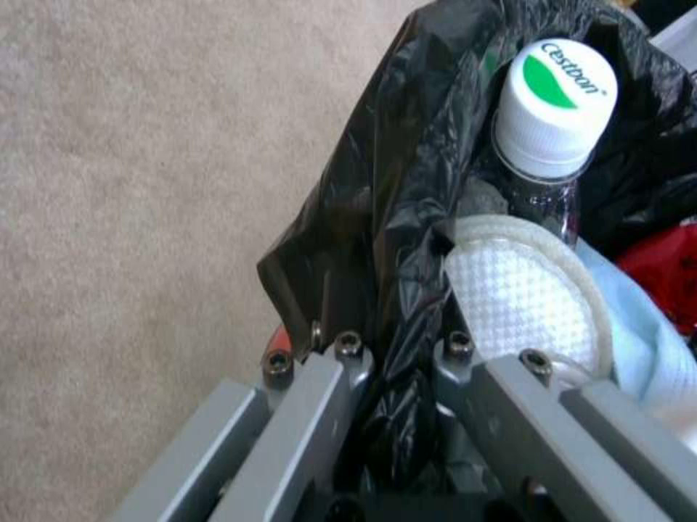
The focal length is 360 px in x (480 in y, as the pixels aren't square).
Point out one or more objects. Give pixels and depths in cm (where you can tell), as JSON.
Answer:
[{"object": "black bag", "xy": [396, 349]}, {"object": "white-capped bottle", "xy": [555, 94], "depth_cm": 10.0}]

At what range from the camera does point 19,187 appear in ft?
1.256

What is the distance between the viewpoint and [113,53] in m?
0.483

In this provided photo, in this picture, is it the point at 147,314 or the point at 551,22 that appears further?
the point at 147,314

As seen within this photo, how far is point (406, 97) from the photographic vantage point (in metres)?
0.099

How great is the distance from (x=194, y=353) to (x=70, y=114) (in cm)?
26.8

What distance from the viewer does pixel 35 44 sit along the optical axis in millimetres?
429

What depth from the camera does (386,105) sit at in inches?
4.01

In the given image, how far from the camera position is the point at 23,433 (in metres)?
0.337

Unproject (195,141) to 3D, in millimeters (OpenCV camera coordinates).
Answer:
(-228, -132, 525)

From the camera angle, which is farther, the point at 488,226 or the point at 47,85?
the point at 47,85

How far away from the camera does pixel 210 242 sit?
49.9 cm

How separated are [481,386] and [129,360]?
432mm

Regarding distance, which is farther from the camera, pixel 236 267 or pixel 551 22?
pixel 236 267

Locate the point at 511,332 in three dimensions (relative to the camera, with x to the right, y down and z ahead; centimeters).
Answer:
(5.2, 1.8, 11.4)

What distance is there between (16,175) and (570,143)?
51.5 centimetres

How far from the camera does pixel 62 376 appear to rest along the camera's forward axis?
0.364 metres

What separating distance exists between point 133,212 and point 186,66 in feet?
0.685
